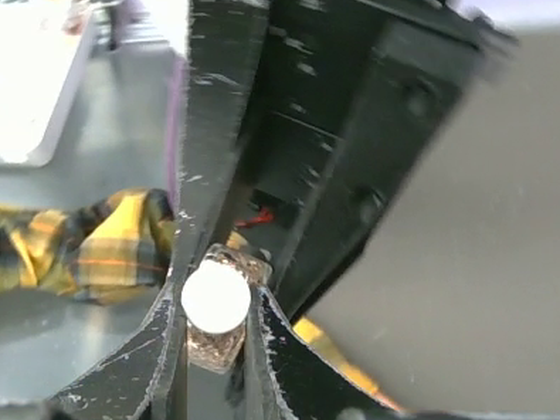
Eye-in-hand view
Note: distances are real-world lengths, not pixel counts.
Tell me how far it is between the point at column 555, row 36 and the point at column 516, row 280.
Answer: The 3D distance between the point at column 555, row 36 and the point at column 516, row 280 comes to 32.9 cm.
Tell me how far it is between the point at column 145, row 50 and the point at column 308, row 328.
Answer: The 3D distance between the point at column 145, row 50 and the point at column 308, row 328 comes to 48.3 cm.
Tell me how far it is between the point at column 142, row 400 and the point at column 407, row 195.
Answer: The 3D distance between the point at column 142, row 400 and the point at column 407, row 195 comes to 57.0 cm.
